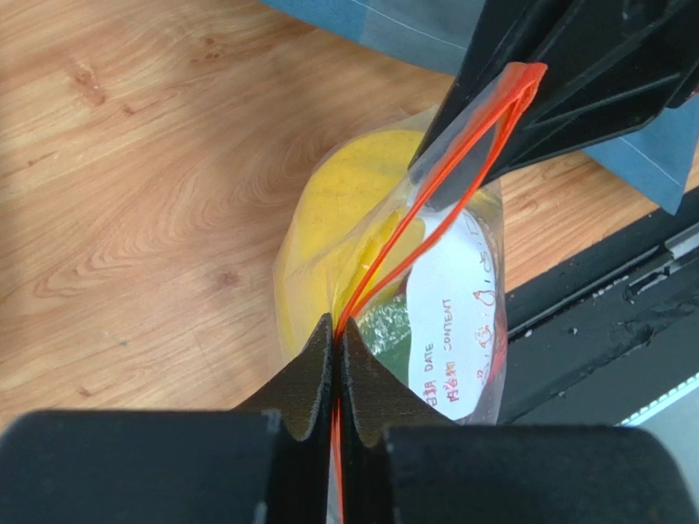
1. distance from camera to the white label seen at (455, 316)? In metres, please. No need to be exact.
Around 0.19 m.
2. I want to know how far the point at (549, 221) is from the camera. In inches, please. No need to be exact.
Maybe 16 in.
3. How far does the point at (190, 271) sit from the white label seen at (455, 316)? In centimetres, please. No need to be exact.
They're about 23 cm apart.
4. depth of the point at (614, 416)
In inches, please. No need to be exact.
The point at (614, 416) sits about 17 in away.
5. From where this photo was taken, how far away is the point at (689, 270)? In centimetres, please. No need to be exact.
Approximately 44 cm.
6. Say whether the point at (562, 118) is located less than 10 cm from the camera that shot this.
No
